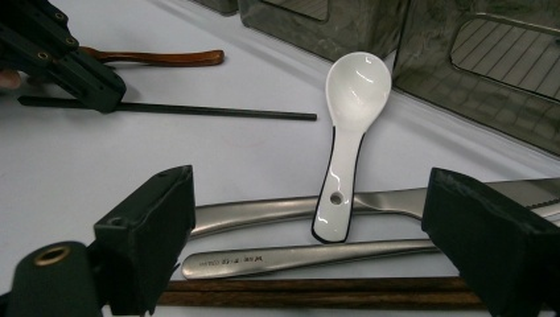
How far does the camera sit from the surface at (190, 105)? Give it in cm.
Somewhere near 21.4 centimetres.
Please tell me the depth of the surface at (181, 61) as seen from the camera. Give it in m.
0.245 metres, roughly.
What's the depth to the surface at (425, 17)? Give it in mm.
It's roughly 162 millimetres from the lens.
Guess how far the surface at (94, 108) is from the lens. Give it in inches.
About 8.2 inches from the camera.
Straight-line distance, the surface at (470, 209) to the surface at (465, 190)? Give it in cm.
The distance is about 0.5 centimetres.
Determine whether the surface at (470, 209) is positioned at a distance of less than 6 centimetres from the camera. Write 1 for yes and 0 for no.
0
